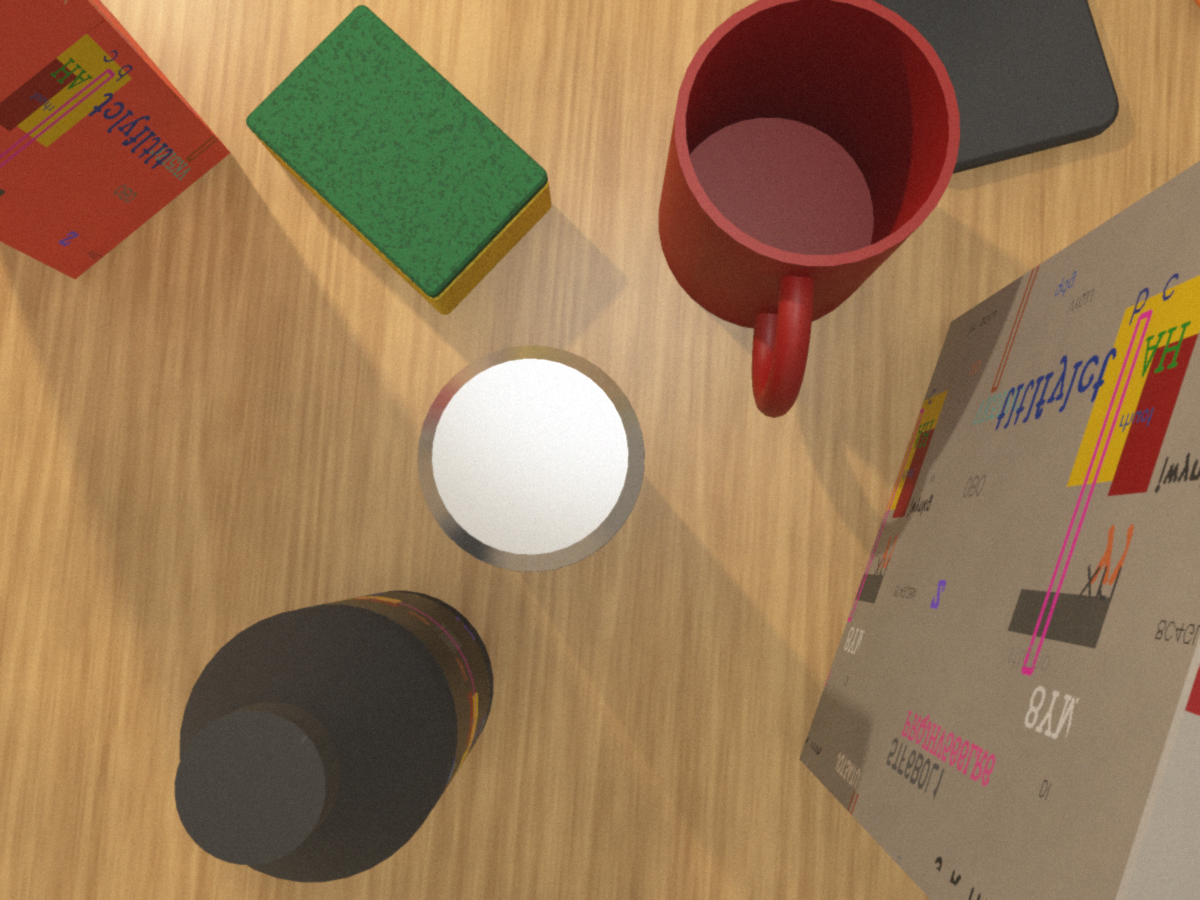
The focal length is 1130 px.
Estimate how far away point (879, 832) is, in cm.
27.6
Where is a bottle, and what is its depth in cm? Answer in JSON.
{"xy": [330, 733], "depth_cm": 24.2}
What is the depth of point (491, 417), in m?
0.26
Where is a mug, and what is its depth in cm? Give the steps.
Pixel: (801, 168)
Edge pixels: (693, 299), (897, 15)
Size in the image = √((897 − 693)² + (299 − 15)²) = 350 px
Real size ≈ 11.3 cm
Depth = focal length × real size ÷ size in the image = 1130 × 11.3 ÷ 350 = 36.5 cm
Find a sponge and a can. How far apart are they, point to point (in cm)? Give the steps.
Sponge: at (403, 159), depth ≈ 36.8 cm
Can: at (531, 458), depth ≈ 25.9 cm
Offset across the image ≈ 10.8 cm
Depth offset = 36.8 − 25.9 = 10.9 cm
Distance = √(offset across the image² + depth offset²) = √(10.8² + 10.9²) = 15.3 cm
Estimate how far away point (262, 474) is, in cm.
39.3
